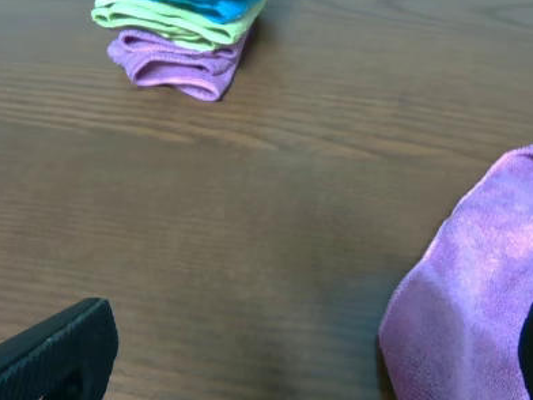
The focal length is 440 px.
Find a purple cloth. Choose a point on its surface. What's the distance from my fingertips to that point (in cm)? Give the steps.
Where the fingertips would meet: at (311, 323), depth ≈ 9.5 cm
Purple cloth: at (162, 64), depth ≈ 35.1 cm
Forward = object depth - fingertip depth = 35.1 - 9.5 = 25.6 cm
Right of the fingertips ≈ -12.1 cm
Down from the fingertips ≈ -11.5 cm
Total distance = sqrt(forward^2 + right^2 + down^2) = sqrt(25.6^2 + (-12.1)^2 + (-11.5)^2) = 30.6 cm
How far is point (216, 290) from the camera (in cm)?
24.1
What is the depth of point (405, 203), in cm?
29.1
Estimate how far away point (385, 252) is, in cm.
26.4
